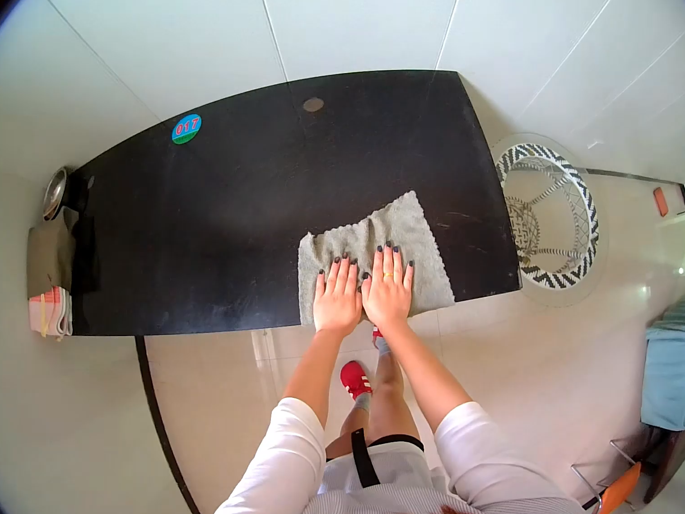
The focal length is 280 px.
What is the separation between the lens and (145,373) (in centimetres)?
117.5

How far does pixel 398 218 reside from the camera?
538mm

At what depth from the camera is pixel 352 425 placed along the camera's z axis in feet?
2.755

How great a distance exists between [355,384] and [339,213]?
0.870 metres

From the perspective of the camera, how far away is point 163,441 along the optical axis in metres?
1.112

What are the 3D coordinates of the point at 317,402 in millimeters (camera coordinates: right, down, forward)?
(-33, 184, 318)

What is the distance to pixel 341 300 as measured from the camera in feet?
1.611

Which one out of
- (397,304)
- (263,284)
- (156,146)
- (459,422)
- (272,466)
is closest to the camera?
(272,466)

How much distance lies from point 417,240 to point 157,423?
169.0 centimetres

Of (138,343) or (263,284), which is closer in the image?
(263,284)

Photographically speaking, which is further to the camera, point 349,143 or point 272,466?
point 349,143

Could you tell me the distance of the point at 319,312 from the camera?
495 millimetres

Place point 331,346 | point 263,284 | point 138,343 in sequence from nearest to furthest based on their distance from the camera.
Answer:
point 331,346
point 263,284
point 138,343

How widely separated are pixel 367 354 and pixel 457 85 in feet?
3.849

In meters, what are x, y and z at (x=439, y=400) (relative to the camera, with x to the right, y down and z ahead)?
(0.123, 0.184, 0.308)

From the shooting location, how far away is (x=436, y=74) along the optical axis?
60.8 centimetres

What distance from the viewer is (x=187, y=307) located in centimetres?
55.2

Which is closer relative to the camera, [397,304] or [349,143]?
[397,304]

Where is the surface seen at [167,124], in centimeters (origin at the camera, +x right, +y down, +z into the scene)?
(-50.5, -38.3, 61.8)

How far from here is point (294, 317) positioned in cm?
52.3

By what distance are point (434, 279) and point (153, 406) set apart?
64.95 inches

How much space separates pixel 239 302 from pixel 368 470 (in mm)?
426

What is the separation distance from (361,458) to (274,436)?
12.61 inches
